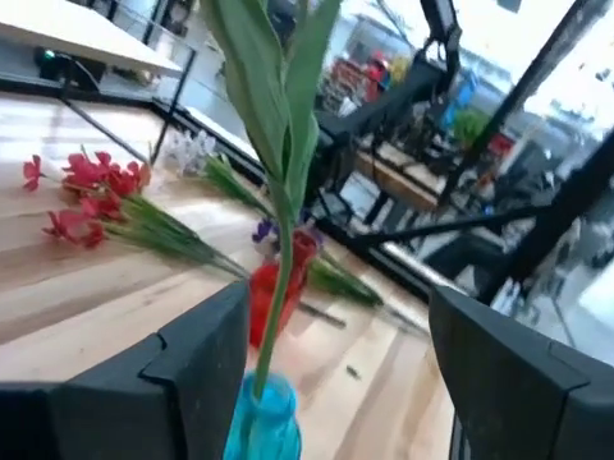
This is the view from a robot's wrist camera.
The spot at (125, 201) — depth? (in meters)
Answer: 0.455 m.
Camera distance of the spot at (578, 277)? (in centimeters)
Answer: 439.1 cm.
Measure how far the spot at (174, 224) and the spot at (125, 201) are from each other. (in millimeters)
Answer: 57 mm.
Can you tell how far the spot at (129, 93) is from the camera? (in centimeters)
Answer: 79.5 cm.
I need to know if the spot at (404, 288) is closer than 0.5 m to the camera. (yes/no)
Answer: No.
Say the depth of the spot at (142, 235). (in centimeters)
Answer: 44.2 cm.
